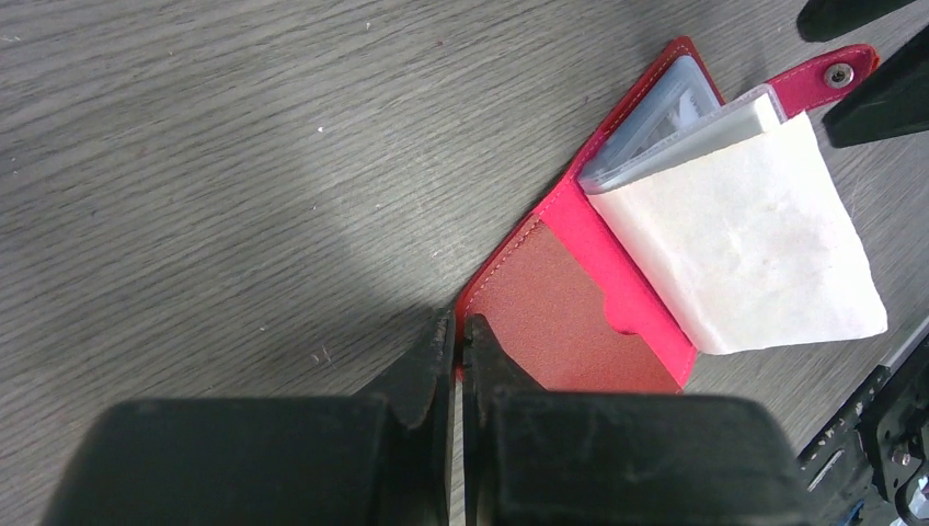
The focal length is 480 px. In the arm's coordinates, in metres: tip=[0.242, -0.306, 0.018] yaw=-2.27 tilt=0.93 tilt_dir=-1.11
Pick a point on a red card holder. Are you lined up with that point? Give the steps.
Red card holder: pixel (562, 295)
Going straight down, the gripper lands at: (450, 320)
Error right in the image ≈ 0.042 m
Error up in the image ≈ 0.008 m
Image right, in the arm's axes = (cos(yaw), sin(yaw)) = (cos(-2.27), sin(-2.27)) = (-0.644, -0.765)
Image up, in the arm's axes = (-sin(yaw), cos(yaw)) = (0.765, -0.644)
Move = error right · image right + error up · image up = 0.042 · (-0.644, -0.765) + 0.008 · (0.765, -0.644) = (-0.021, -0.037) m
New position = tip + move = (0.242, -0.306) + (-0.021, -0.037) = (0.221, -0.343) m
Length of the move = √((-0.021)² + (-0.037)²) = 0.043 m
Lined up (within 0.02 m)? 0.043 ≥ 0.02, so no
